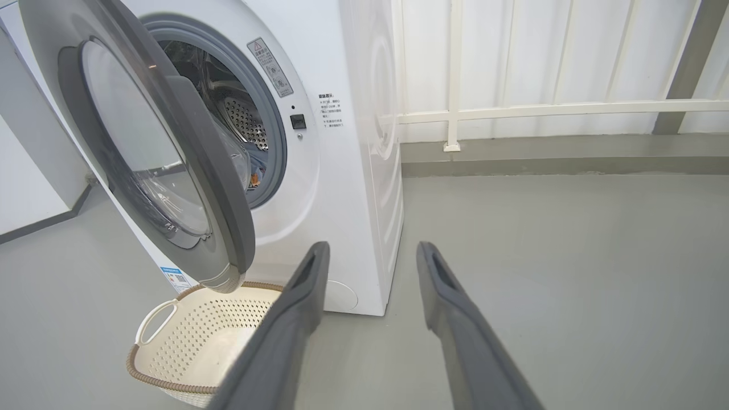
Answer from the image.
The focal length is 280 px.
deeper of the spot at (434, 388) and the spot at (135, 325): the spot at (135, 325)
measured distance the spot at (135, 325) to the spot at (304, 153): 68.6 cm
the spot at (587, 32) depth (from camera): 91.2 cm
the spot at (146, 219) camera depth: 52.2 cm
more remote of the spot at (594, 313) and the spot at (552, 158): the spot at (552, 158)
the spot at (304, 153) distance from viewpoint: 44.5 cm
dist the spot at (587, 32) to the spot at (594, 313): 93.4 cm
